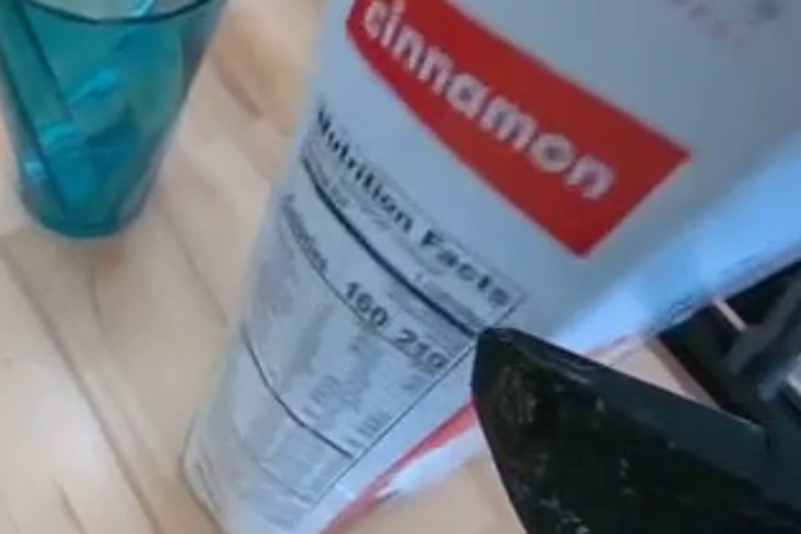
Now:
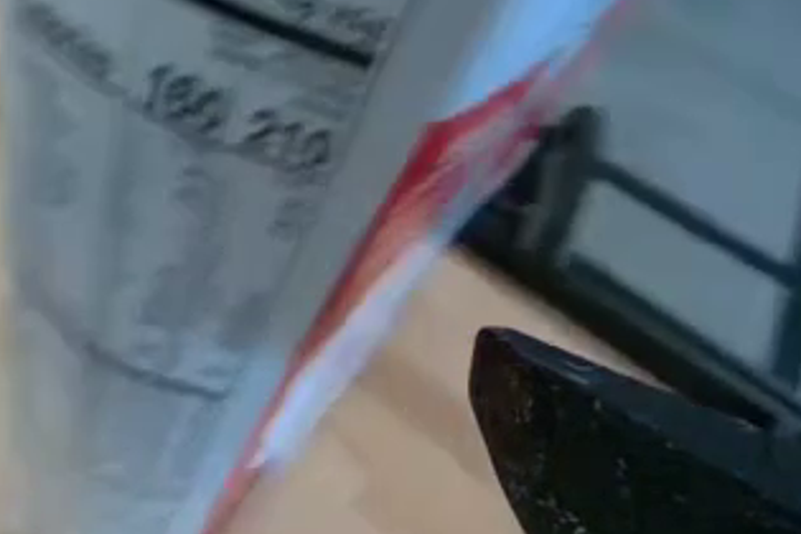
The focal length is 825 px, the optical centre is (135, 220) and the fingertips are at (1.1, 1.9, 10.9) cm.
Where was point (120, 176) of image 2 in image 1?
[319, 320]
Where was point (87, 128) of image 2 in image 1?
[306, 286]
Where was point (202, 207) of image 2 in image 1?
[363, 359]
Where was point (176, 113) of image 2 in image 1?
[360, 308]
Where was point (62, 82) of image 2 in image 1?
[297, 255]
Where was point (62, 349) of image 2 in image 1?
[258, 383]
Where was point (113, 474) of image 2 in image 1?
[271, 471]
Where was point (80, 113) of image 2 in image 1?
[303, 275]
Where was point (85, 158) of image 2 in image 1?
[300, 299]
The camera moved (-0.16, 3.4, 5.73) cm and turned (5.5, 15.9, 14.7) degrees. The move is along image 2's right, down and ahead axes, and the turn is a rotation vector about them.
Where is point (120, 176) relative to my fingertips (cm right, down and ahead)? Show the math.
Same point in image 1: (319, 320)
Lens distortion: small
Corrected for the turn = (319, 320) rotated by (-5.5, -15.9, -14.7) degrees = (119, 377)
Parallax in y = 377 - 176 = 201 px
Pixels from centre = 377 - 220 = 157 px
Depth = (focal length · move down - pixels from centre · move ahead) / parallax = (825 · 3.4 - 157 · 5.73) / 201 = (2805 - 899.61) / 201 = 1905.39 / 201 = 9.5 cm
Right of the camera = (x - centre x) · depth / focal length = (120 - 135) · 9.5 / 825 = -0.2 cm
Down from the camera = (y - centre y) · depth / focal length = (176 - 220) · 9.5 / 825 = -0.5 cm
Offset = (right, down, depth) - fingertips = (-0.2, -0.5, 9.5) - (1.1, 1.9, 10.9) = (-1.3, -2.4, -1.4) cm
Between the fingers? no
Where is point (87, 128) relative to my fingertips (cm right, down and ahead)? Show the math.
Same point in image 1: (306, 286)
Lens distortion: small
Corrected for the turn = (306, 286) rotated by (-5.5, -15.9, -14.7) degrees = (99, 348)
Parallax in y = 348 - 128 = 220 px
Pixels from centre = 348 - 220 = 128 px
Depth = (focal length · move down - pixels from centre · move ahead) / parallax = (825 · 3.4 - 128 · 5.73) / 220 = (2805 - 733.44) / 220 = 2071.56 / 220 = 9.4 cm
Right of the camera = (x - centre x) · depth / focal length = (87 - 135) · 9.4 / 825 = -0.5 cm
Down from the camera = (y - centre y) · depth / focal length = (128 - 220) · 9.4 / 825 = -1.0 cm
Offset = (right, down, depth) - fingertips = (-0.5, -1.0, 9.4) - (1.1, 1.9, 10.9) = (-1.6, -2.9, -1.5) cm
Between the fingers? no
